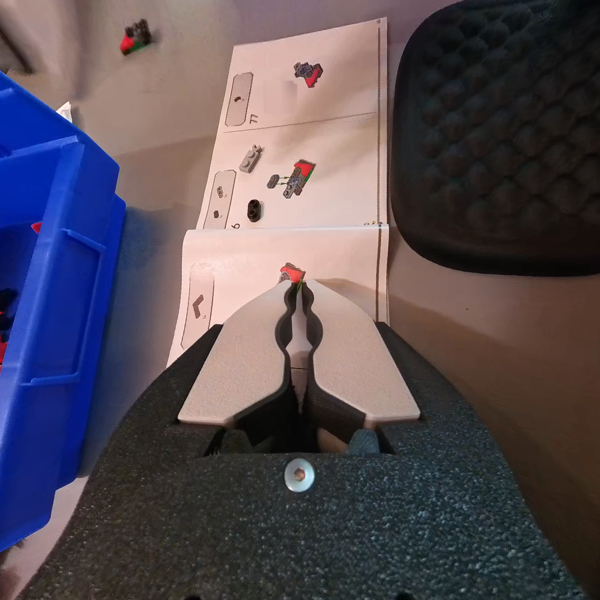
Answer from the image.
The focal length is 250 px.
[INFO] the dark bumpy cushion located at (503, 129) distance to camera: 13 cm
[INFO] straight-line distance the small grey flat brick located at (250, 159) to pixel (57, 301): 15 cm
[INFO] the smooth tan counter located at (152, 117) depth from viewpoint: 22 cm
[INFO] depth to pixel (133, 273): 18 cm
[INFO] the white paper booklet located at (327, 107) depth estimate: 18 cm
[INFO] the small grey flat brick located at (250, 159) camera range: 18 cm
[INFO] d(the dark bumpy cushion located at (503, 129), pixel (564, 383)): 13 cm
